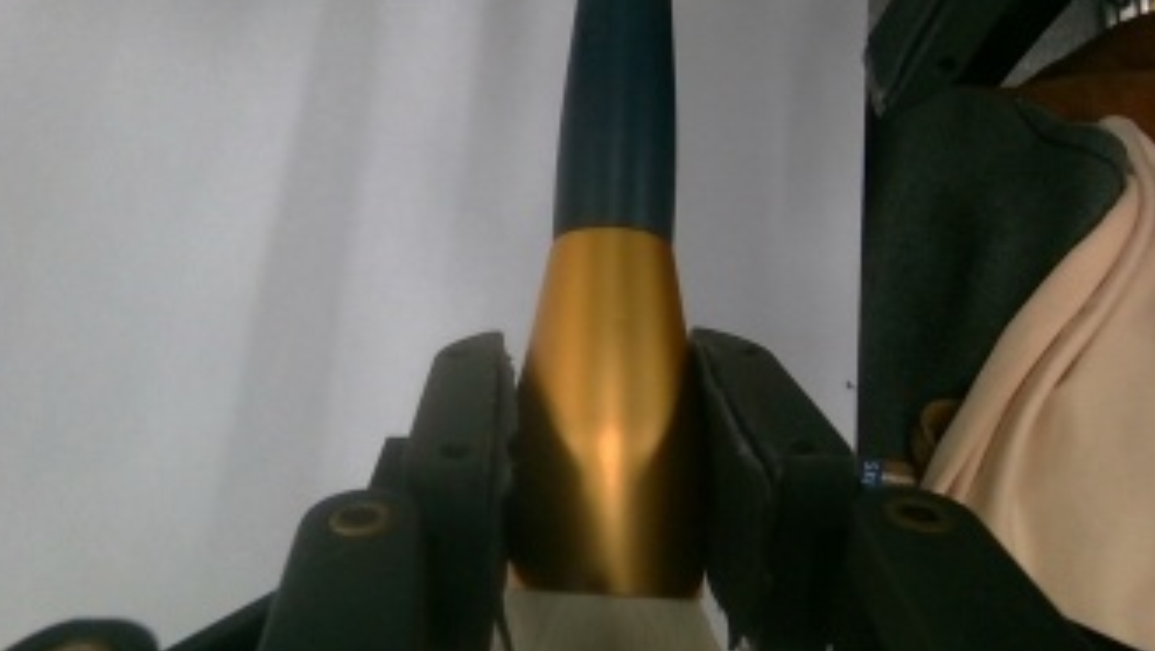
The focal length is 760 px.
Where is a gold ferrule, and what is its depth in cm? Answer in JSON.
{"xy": [603, 502], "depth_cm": 7.8}
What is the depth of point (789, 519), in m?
0.066
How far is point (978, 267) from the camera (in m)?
0.287
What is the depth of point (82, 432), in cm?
16.9
